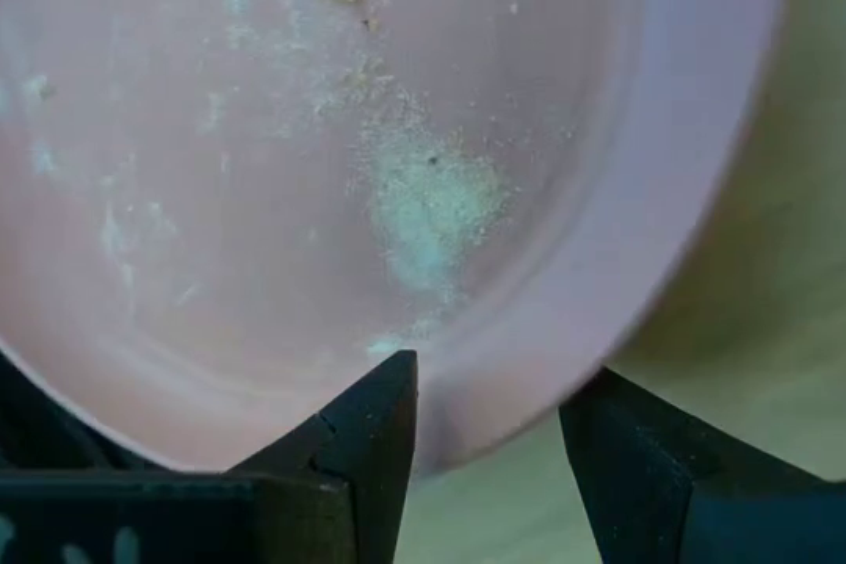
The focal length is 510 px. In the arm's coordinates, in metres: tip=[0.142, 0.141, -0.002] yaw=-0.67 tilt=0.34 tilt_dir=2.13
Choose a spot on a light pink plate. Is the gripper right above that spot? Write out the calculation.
Light pink plate: at (304, 204)
Where the gripper would land: (495, 374)
Gap right in the picture ≈ -0.049 m
Gap up in the picture ≈ 0.035 m
Picture right, in the arm's axes = (cos(yaw), sin(yaw)) = (cos(-0.67), sin(-0.67)) = (0.784, -0.621)
Picture up, in the arm's axes = (-sin(yaw), cos(yaw)) = (0.621, 0.784)
Move = gap right × picture right + gap up × picture up = -0.049 × (0.784, -0.621) + 0.035 × (0.621, 0.784) = (-0.017, 0.058) m
Goal = tip + move = (0.142, 0.141) + (-0.017, 0.058) = (0.125, 0.199) m
Distance to move = √((-0.017)² + 0.058²) = 0.060 m
Lined up (within 0.02 m)? 0.060 ≥ 0.02, so no
